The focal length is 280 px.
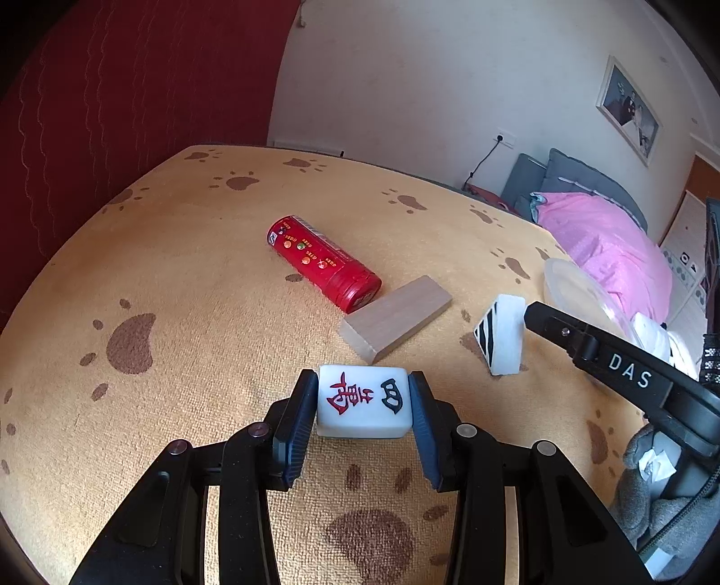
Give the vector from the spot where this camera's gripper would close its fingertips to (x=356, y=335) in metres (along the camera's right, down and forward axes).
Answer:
(-0.002, -0.018, 0.026)

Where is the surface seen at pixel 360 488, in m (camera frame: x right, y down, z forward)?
(0.000, 0.085, 0.109)

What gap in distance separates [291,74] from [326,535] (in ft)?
5.507

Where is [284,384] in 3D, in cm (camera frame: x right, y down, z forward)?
(-4.0, 4.1, 13.7)

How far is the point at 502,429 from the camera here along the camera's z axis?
0.486ft

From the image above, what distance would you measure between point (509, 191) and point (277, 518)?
77.66 inches

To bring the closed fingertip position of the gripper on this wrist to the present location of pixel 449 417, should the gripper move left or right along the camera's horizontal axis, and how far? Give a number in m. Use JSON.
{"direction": "right", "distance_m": 0.030}

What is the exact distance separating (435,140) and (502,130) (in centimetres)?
46.6

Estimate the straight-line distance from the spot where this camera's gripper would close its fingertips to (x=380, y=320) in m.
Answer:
0.047

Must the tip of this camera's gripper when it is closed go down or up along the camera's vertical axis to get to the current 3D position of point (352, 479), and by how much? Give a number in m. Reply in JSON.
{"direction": "down", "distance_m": 0.046}

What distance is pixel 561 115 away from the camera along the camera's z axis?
1.168m

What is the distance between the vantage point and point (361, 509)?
102mm

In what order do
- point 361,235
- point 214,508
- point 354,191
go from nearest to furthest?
point 214,508 → point 361,235 → point 354,191

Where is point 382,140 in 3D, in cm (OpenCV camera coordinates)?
(12.4, -94.1, 138.1)

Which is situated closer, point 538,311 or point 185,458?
point 185,458

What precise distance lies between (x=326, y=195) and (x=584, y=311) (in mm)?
389

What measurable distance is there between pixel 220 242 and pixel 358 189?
20.2 cm

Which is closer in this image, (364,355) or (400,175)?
(364,355)

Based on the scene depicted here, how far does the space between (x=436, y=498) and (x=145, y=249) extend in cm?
26.4

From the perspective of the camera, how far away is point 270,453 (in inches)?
2.78

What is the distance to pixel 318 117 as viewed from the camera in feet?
4.144

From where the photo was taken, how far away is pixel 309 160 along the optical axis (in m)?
0.382

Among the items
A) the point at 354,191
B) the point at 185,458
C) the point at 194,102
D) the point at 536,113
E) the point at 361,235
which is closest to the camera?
the point at 185,458

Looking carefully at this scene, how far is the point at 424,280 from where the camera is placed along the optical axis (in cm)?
20.8

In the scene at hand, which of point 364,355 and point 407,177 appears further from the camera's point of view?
point 407,177

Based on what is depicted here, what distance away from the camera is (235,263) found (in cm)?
18.9

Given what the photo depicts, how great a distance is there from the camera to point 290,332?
16.1 cm
